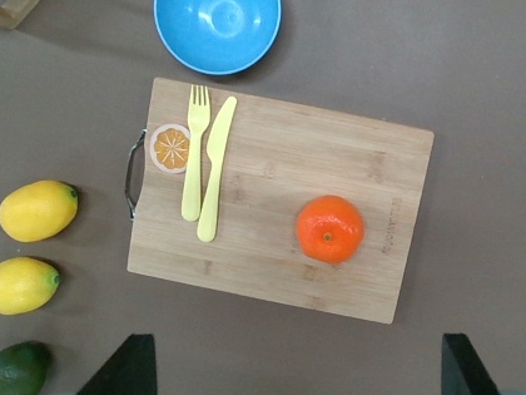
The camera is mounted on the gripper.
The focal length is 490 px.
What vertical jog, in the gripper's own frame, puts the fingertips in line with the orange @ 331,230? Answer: The gripper's vertical error to the orange @ 331,230, expressed in its own frame, is 1.7 inches down.
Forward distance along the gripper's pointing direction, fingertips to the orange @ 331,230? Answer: Along the tool axis, the orange @ 331,230 sits beyond the tool tip by 13.9 inches.
